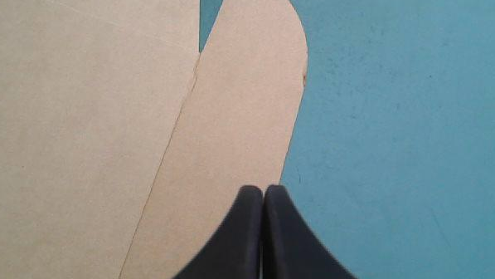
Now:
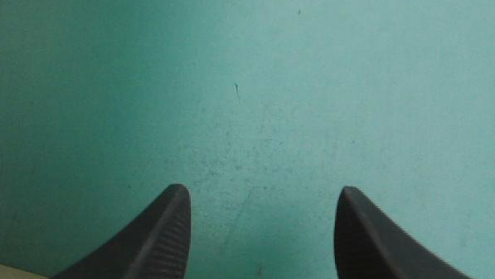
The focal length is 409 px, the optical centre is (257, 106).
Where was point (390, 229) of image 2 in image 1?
on the gripper
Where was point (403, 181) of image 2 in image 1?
out of view
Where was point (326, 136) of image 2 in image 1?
out of view
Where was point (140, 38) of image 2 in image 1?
out of view
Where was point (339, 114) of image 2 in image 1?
out of view
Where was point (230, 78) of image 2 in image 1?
out of view
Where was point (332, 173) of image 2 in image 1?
out of view
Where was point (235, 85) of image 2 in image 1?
out of view
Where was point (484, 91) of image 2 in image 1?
out of view
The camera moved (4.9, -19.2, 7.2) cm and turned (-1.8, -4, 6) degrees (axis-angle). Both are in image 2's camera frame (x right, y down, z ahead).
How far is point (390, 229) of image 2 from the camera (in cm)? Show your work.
Match in image 1: it moves with the camera, so can't triangulate
Depth ≈ 9.4 cm
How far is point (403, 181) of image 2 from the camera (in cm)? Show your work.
Match in image 1: out of view, so can't triangulate
Depth ≈ 31.6 cm
